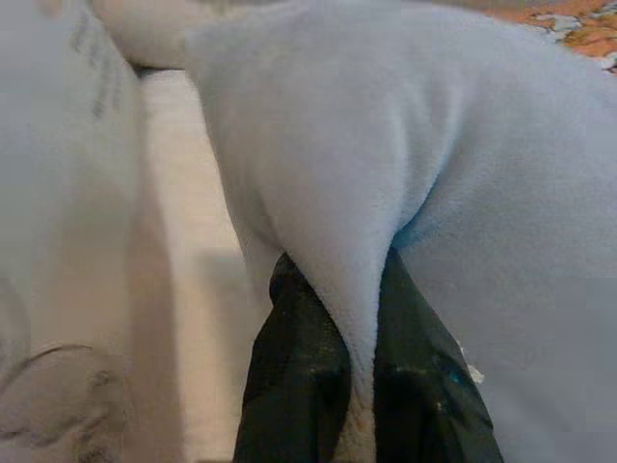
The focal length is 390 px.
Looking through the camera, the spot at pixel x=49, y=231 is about 21.0 cm away.
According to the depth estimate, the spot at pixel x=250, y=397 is 5.8 cm from the camera.
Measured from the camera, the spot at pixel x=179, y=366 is 31.4 cm away.
